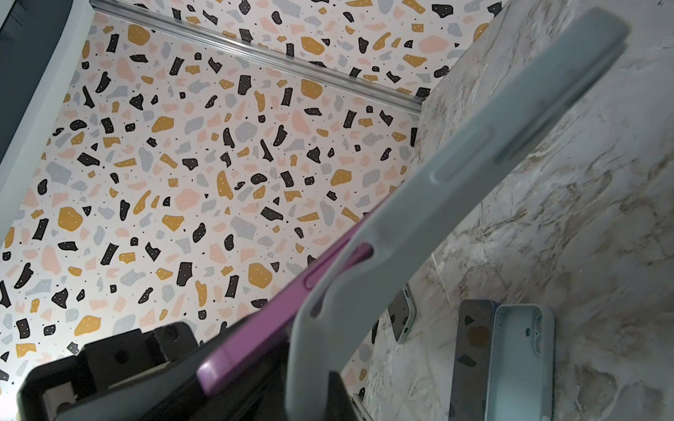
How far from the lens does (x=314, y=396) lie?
0.078 m

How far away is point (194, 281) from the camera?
2.660 ft

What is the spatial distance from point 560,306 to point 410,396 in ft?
1.008

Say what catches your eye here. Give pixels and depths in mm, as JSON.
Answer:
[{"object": "pale blue case", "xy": [517, 394], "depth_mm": 340}, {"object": "purple phone", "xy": [274, 316], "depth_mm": 92}]

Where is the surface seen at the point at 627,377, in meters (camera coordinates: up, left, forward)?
(-0.107, -0.199, 0.257)

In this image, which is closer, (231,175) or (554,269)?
(554,269)

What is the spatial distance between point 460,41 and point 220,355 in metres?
0.807

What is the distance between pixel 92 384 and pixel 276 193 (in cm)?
75.6

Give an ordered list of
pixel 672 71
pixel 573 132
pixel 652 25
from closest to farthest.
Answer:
pixel 672 71
pixel 652 25
pixel 573 132

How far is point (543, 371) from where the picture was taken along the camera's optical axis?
31.1 centimetres

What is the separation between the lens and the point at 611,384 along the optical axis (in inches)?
10.43

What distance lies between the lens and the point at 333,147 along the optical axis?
0.924 meters

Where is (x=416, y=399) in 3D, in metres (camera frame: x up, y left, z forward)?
(-0.264, -0.116, 0.524)

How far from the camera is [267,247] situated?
0.853 m

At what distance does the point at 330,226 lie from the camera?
885 mm

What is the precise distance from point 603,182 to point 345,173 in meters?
0.640

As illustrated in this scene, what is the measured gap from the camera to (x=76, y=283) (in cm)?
76.6

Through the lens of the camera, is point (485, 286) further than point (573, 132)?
Yes
